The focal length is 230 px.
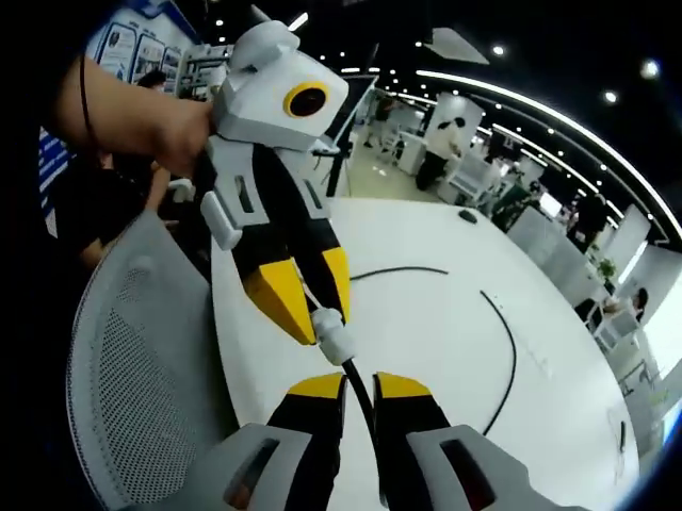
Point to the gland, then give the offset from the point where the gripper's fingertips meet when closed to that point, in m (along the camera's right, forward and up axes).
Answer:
(331, 341), offset (-0.014, -0.015, 0.023)

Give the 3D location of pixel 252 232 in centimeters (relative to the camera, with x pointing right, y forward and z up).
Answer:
(-4.7, 9.9, 1.5)

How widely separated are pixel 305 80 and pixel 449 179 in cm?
327.4

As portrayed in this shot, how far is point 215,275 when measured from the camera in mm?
333

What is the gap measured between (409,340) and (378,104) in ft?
20.49

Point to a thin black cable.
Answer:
(354, 375)

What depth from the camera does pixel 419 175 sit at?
11.780ft

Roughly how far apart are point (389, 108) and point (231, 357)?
6.25 meters

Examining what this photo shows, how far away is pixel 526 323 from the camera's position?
469mm

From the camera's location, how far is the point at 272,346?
279 mm

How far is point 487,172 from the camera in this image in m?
2.45

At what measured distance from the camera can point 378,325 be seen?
356 millimetres

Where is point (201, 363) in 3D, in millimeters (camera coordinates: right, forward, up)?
(-193, 225, -128)

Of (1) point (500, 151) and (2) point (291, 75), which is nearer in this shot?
(2) point (291, 75)

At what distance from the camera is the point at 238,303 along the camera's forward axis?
31.0 centimetres

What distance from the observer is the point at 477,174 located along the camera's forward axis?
256.2cm

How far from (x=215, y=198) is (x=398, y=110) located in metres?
6.27

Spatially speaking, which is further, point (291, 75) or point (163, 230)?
point (163, 230)

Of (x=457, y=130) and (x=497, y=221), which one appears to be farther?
(x=457, y=130)
